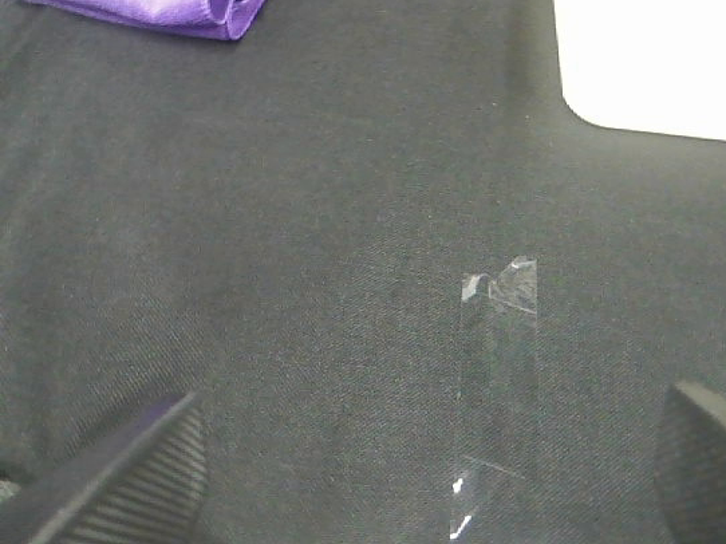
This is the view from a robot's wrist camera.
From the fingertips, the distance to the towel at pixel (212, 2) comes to 0.45 meters.
